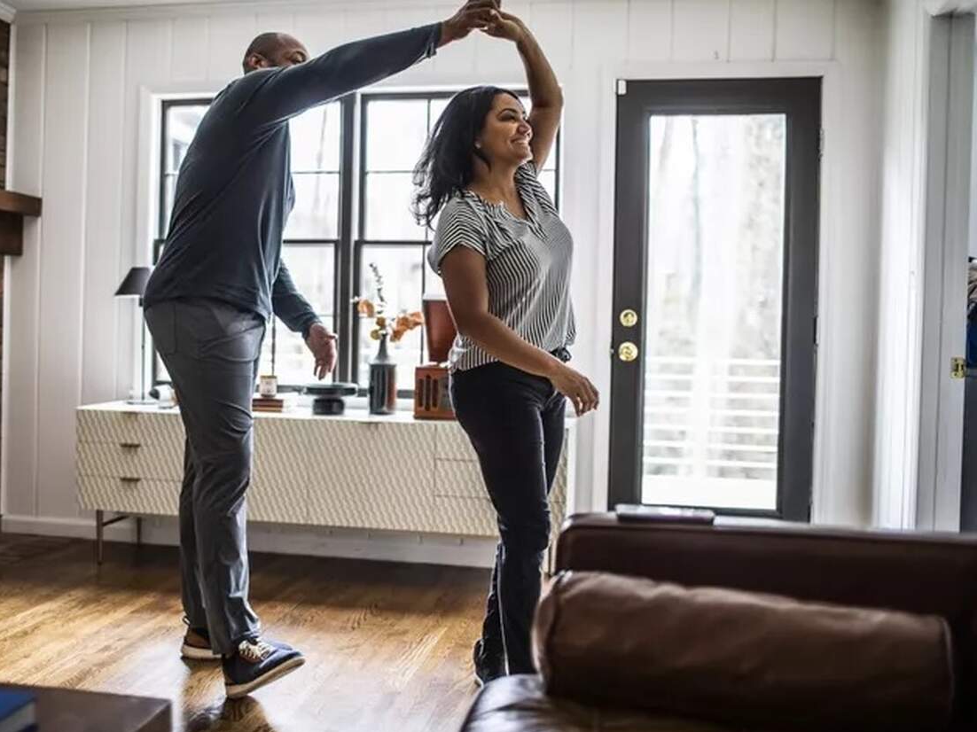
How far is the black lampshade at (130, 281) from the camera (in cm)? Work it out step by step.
Edges: (114, 296), (150, 268)
True span ≈ 18.3 cm
Span in the image = √((150 − 114)² + (296 − 268)²) = 46 px
Focal length ≈ 1060 px
Distance = focal length × true span ÷ span in the image = 1060 × 18.3 ÷ 46 = 421.7 cm
